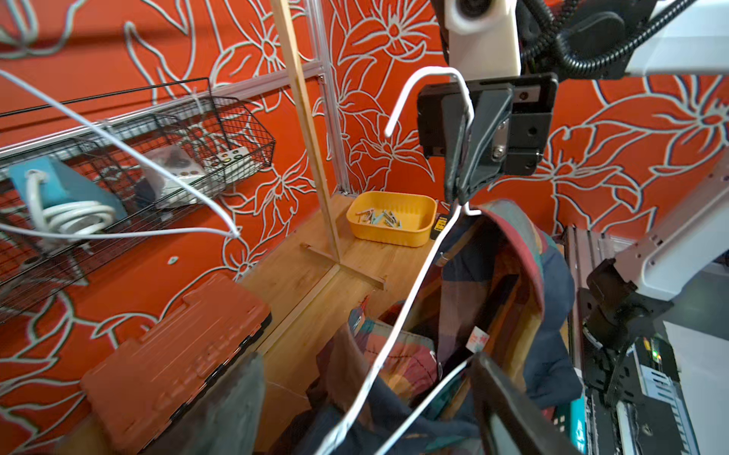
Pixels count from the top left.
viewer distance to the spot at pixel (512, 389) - 7.4 cm
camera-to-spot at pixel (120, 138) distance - 40.4 cm
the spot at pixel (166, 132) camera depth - 46.4 cm
